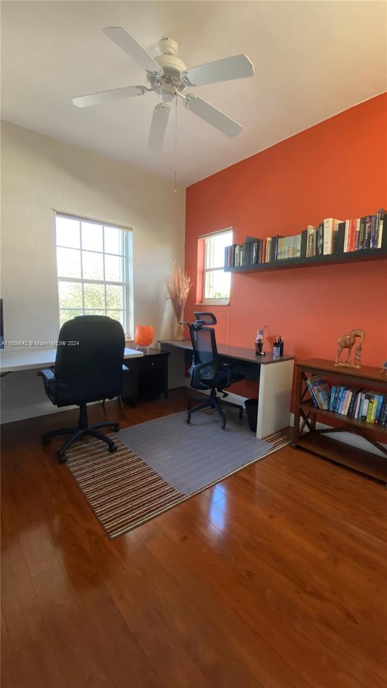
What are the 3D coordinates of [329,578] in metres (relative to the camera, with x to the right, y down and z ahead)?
(0.63, 1.09, 1.27)

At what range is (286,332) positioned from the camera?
290 cm

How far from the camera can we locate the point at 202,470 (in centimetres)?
208

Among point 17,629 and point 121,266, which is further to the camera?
point 121,266

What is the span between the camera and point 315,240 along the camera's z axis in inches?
92.1

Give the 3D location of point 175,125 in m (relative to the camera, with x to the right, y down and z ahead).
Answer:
(-0.17, -2.04, 2.54)

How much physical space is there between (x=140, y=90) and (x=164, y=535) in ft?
8.57

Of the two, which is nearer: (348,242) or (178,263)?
(348,242)

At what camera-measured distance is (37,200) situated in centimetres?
281

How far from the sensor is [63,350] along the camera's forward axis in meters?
1.97

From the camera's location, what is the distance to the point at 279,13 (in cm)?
159

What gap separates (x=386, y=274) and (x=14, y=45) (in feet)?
10.2

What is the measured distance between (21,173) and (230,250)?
2.24 meters

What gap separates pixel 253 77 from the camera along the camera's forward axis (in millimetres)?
2014

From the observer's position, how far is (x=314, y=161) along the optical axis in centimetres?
254

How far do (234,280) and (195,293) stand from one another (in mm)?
766

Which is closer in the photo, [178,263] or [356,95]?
[356,95]

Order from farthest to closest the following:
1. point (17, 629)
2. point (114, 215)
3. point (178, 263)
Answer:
point (178, 263), point (114, 215), point (17, 629)

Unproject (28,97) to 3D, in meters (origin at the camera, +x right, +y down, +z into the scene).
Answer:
(-1.36, -2.05, 2.26)

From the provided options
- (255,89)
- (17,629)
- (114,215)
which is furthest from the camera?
(114,215)

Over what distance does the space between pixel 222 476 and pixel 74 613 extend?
114 cm

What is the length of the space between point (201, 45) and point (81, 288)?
95.6 inches

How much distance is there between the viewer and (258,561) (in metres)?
1.34
